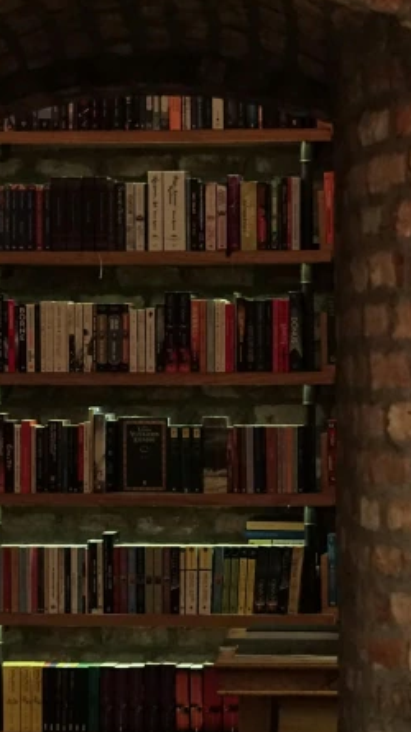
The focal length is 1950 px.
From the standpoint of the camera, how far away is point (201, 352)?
7.15m

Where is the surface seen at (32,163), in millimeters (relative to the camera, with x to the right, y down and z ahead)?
(-676, -788, 7599)

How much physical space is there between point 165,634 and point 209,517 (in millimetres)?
479

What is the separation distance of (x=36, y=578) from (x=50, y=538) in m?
0.33

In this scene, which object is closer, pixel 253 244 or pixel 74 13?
pixel 74 13

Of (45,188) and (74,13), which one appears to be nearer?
(74,13)

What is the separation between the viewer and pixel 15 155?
24.9 ft

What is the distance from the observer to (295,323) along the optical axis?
7103mm

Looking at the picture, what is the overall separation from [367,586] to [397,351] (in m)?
0.54

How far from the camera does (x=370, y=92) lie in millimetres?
4383

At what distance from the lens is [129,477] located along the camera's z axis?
7144 millimetres

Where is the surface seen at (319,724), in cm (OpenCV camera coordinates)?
(34, 106, 578)

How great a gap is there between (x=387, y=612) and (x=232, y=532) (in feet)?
10.7

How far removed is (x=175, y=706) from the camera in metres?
7.15

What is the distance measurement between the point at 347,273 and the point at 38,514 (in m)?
3.20

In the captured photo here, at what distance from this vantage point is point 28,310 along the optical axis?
7204 millimetres

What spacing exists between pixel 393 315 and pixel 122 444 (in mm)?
3060

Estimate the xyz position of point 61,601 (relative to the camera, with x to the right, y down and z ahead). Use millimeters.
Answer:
(-532, 869, 7188)

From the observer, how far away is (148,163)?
24.8 feet

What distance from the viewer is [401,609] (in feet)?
13.7
